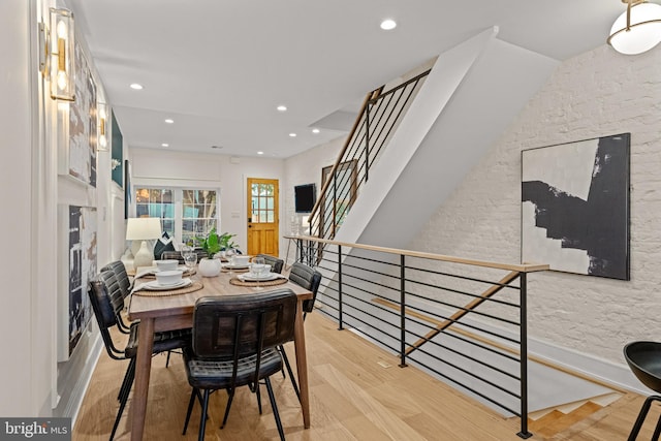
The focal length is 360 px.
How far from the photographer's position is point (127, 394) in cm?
198

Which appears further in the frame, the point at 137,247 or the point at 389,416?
the point at 137,247

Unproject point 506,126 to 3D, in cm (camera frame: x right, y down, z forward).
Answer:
(171, -91, 346)

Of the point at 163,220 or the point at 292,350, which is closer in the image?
the point at 292,350

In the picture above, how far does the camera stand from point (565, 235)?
2992mm

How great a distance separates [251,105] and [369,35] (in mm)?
2071

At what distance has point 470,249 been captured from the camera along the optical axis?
12.6 feet

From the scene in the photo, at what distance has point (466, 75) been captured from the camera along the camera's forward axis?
2.68 metres

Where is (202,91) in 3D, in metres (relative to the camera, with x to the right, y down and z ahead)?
(-1.35, -1.37, 3.77)

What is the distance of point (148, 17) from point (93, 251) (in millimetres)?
1701

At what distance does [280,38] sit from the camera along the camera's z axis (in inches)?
105

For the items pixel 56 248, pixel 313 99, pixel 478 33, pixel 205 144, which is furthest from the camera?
pixel 205 144

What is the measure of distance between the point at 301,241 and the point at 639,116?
134 inches

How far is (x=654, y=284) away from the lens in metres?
2.48

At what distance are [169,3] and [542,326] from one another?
3.82 m

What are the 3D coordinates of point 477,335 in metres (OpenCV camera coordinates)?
(1.59, 1.23, 3.83)

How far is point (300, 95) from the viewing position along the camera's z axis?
12.8 ft

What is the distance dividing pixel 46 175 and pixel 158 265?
98cm

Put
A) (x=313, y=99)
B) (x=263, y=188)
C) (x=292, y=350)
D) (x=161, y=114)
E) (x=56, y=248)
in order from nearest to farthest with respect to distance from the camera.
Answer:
(x=56, y=248)
(x=292, y=350)
(x=313, y=99)
(x=161, y=114)
(x=263, y=188)

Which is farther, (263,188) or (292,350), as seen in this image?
(263,188)

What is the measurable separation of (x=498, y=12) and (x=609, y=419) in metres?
2.63

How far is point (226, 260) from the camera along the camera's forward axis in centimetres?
309

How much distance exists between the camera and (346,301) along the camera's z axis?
493cm
